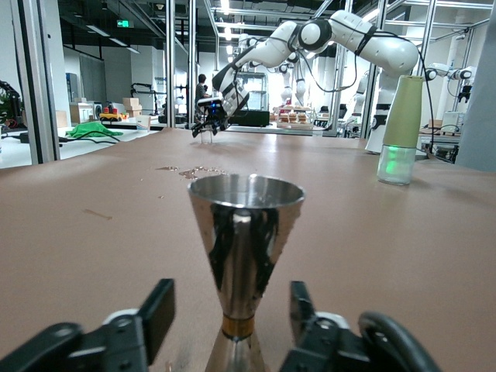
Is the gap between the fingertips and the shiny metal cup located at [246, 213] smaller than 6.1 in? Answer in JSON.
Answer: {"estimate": true}
